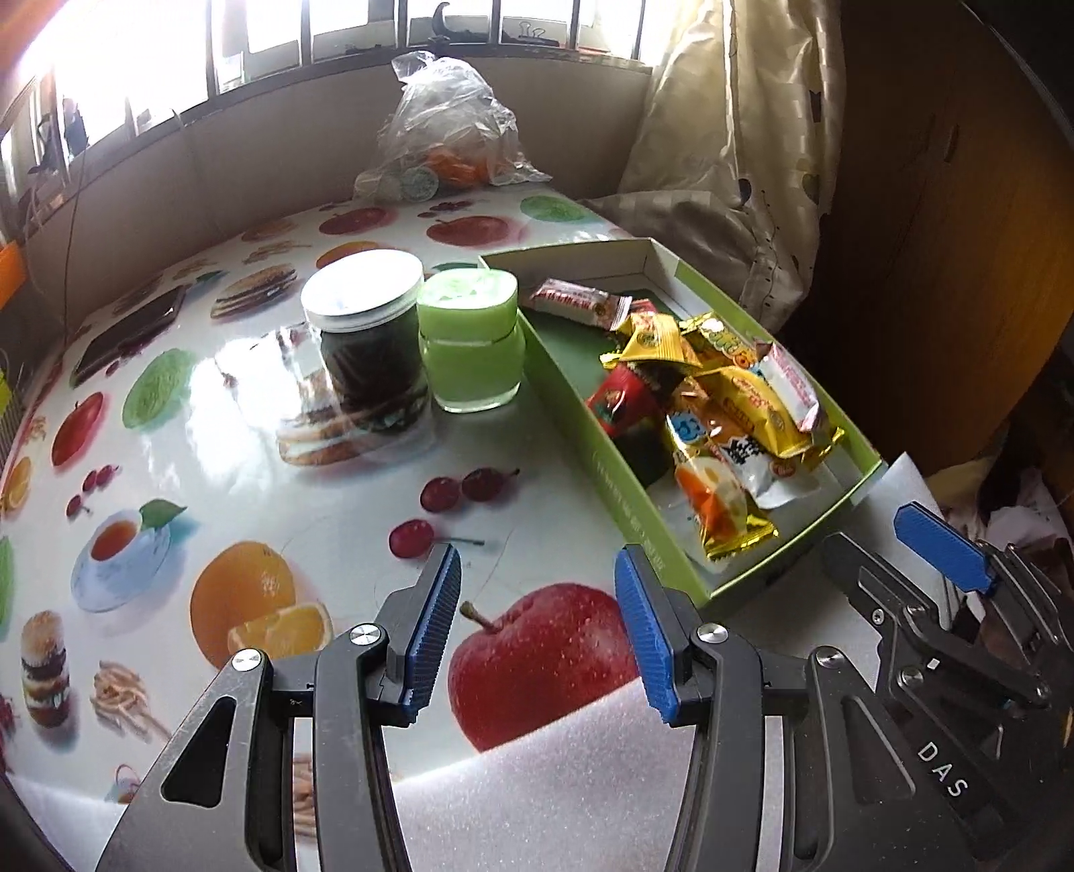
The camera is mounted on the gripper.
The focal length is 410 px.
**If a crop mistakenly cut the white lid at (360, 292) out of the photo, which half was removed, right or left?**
Left

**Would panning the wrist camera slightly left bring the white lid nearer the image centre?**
Yes

